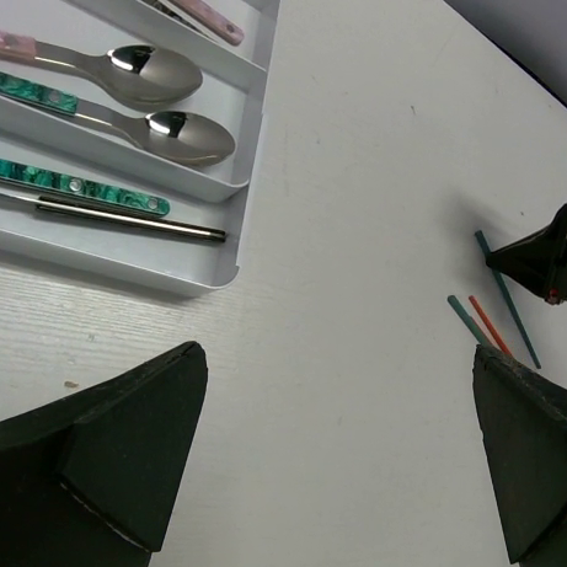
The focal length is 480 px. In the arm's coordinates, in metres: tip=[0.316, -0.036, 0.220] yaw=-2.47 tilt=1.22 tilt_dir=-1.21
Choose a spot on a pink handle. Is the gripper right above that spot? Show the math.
Pink handle: at (214, 21)
Going straight down, the gripper lands at: (141, 381)
Gap right in the picture: about 0.020 m
Gap up in the picture: about 0.270 m
Picture right, in the arm's axes = (cos(yaw), sin(yaw)) = (cos(-2.47), sin(-2.47)) = (-0.783, -0.622)
Picture up, in the arm's axes = (-sin(yaw), cos(yaw)) = (0.622, -0.783)
Move = gap right * picture right + gap up * picture up = 0.020 * (-0.783, -0.622) + 0.270 * (0.622, -0.783) = (0.152, -0.224) m
Target = tip + move = (0.316, -0.036) + (0.152, -0.224) = (0.468, -0.260) m
Length of the move = sqrt(0.152^2 + (-0.224)^2) = 0.271 m
Lined up (within 0.02 m)? 0.271 >= 0.02, so no
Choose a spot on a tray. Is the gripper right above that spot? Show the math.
Tray: at (10, 129)
Going straight down, the gripper lands at: (141, 381)
Gap right in the picture: about -0.089 m
Gap up in the picture: about 0.139 m
Picture right, in the arm's axes = (cos(yaw), sin(yaw)) = (cos(-2.47), sin(-2.47)) = (-0.783, -0.622)
Picture up, in the arm's axes = (-sin(yaw), cos(yaw)) = (0.622, -0.783)
Move = gap right * picture right + gap up * picture up = -0.089 * (-0.783, -0.622) + 0.139 * (0.622, -0.783) = (0.156, -0.053) m
Target = tip + move = (0.316, -0.036) + (0.156, -0.053) = (0.472, -0.089) m
Length of the move = sqrt(0.156^2 + (-0.053)^2) = 0.165 m
Lined up (within 0.02 m)? 0.165 >= 0.02, so no
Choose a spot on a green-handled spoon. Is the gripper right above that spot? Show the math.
Green-handled spoon: at (185, 138)
Going straight down, the gripper lands at: (141, 381)
Gap right in the picture: about 0.003 m
Gap up in the picture: about 0.158 m
Picture right, in the arm's axes = (cos(yaw), sin(yaw)) = (cos(-2.47), sin(-2.47)) = (-0.783, -0.622)
Picture up, in the arm's axes = (-sin(yaw), cos(yaw)) = (0.622, -0.783)
Move = gap right * picture right + gap up * picture up = 0.003 * (-0.783, -0.622) + 0.158 * (0.622, -0.783) = (0.096, -0.126) m
Target = tip + move = (0.316, -0.036) + (0.096, -0.126) = (0.412, -0.162) m
Length of the move = sqrt(0.096^2 + (-0.126)^2) = 0.158 m
Lined up (within 0.02 m)? 0.158 >= 0.02, so no
